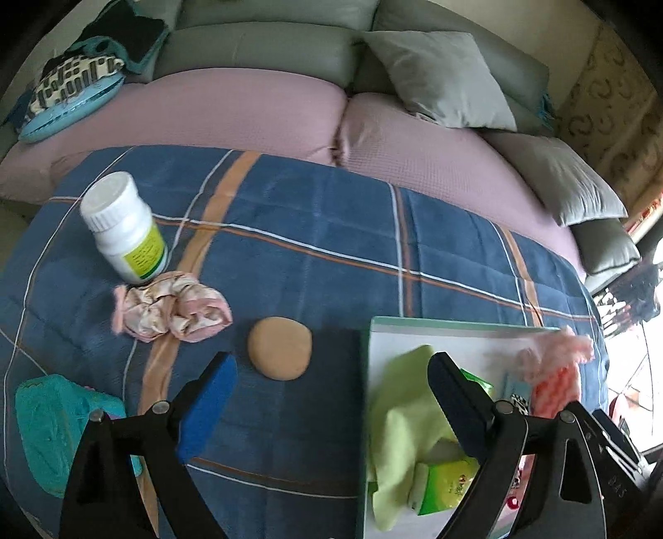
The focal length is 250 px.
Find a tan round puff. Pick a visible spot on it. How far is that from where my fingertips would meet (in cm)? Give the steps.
Where the fingertips would meet: pixel (329, 351), depth ~ 13.1 cm
Tan round puff: pixel (280, 348), depth ~ 18.4 cm
Ahead = object depth - fingertip depth = 18.4 - 13.1 = 5.3 cm
Right of the fingertips ~ -3.7 cm
Down from the fingertips ~ 1.3 cm
Total distance = sqrt(ahead**2 + right**2 + down**2) = sqrt(5.3**2 + (-3.7)**2 + 1.3**2) = 6.6 cm
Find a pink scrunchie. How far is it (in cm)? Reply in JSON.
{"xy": [174, 307], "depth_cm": 17.0}
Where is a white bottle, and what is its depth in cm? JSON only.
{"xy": [124, 228], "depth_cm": 14.3}
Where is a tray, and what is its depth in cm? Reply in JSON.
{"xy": [448, 326], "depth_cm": 21.2}
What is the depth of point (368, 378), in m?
0.17
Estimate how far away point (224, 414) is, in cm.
16.2
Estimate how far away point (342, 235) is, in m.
0.27
